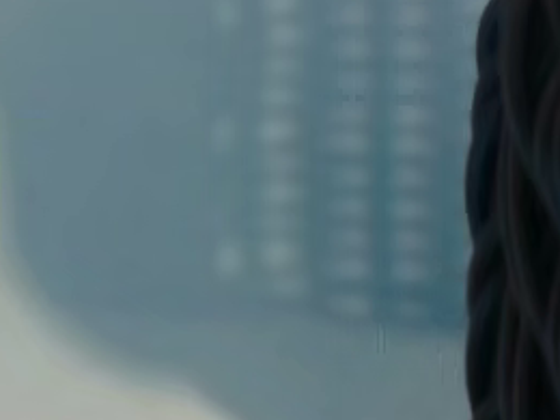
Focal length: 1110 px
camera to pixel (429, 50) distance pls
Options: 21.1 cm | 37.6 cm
21.1 cm
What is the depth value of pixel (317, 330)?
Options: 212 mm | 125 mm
212 mm
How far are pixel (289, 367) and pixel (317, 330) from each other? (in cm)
0.9 cm
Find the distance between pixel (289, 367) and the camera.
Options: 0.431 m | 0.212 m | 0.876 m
0.212 m
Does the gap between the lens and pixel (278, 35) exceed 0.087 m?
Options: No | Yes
Yes
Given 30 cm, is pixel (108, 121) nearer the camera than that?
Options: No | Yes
Yes
